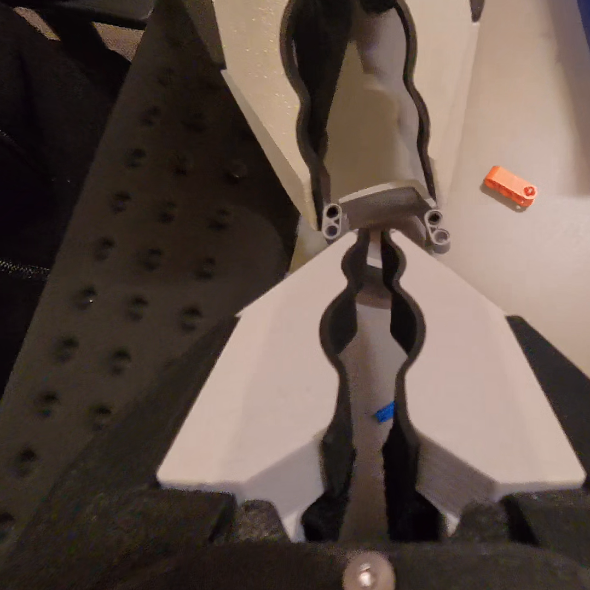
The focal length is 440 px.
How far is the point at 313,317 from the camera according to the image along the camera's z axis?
0.095 meters

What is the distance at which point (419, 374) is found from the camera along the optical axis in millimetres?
78

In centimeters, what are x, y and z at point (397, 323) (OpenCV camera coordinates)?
(2.7, 0.7, 10.7)

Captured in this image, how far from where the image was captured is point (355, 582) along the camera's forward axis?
5.1 centimetres

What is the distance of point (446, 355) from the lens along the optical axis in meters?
0.081

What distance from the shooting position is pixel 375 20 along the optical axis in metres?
0.218

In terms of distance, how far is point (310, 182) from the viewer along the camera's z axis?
0.158 m

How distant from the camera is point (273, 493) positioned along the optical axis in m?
0.068

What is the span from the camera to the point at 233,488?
67 millimetres

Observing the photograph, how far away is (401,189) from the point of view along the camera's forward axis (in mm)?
165
